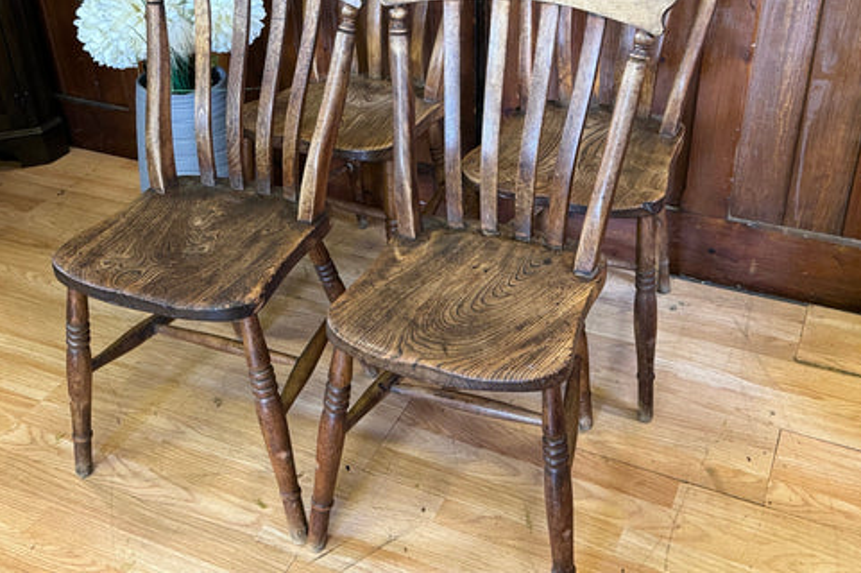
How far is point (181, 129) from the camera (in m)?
1.977
